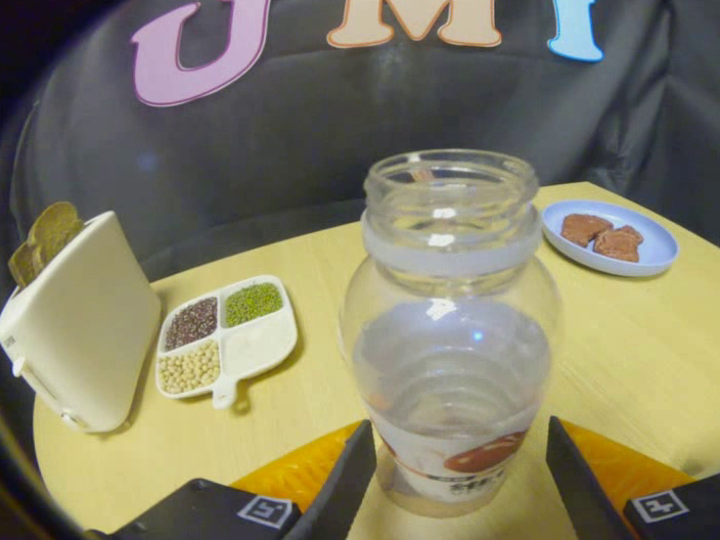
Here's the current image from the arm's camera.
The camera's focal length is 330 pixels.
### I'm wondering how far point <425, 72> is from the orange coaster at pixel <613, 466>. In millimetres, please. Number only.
641

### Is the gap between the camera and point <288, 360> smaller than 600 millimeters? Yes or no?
yes

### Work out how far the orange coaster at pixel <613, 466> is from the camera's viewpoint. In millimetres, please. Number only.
67

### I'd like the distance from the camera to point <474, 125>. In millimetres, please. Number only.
569

